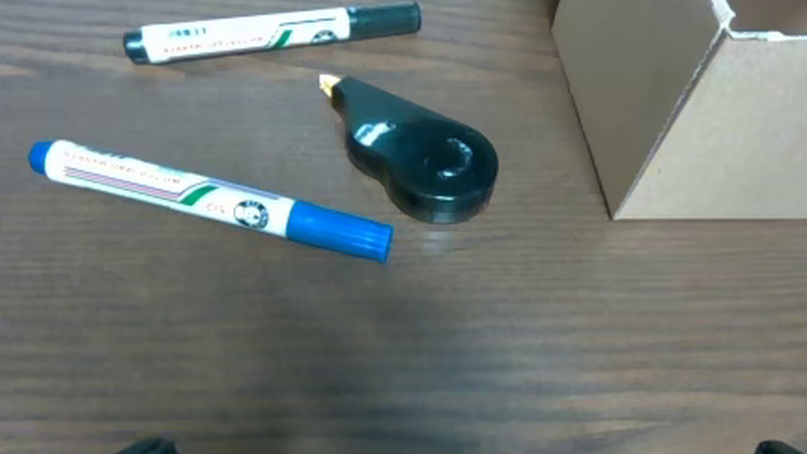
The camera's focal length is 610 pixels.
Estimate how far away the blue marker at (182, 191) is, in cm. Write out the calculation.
Physical size ≈ 14.0 cm
Edges: (30, 153), (390, 245)
Apparent size = √((390 - 30)² + (245 - 153)²) = 372 px
Distance from the camera = focal length × physical size / apparent size = 610 × 14.0 / 372 = 23.0 cm
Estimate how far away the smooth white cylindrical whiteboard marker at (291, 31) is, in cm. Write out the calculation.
Physical size ≈ 14.0 cm
Edges: (124, 47), (421, 19)
Apparent size = √((421 - 124)² + (47 - 19)²) = 298 px
Distance from the camera = focal length × physical size / apparent size = 610 × 14.0 / 298 = 28.7 cm
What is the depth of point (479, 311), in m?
0.233
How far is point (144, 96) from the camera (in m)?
0.267
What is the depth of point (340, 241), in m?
0.228
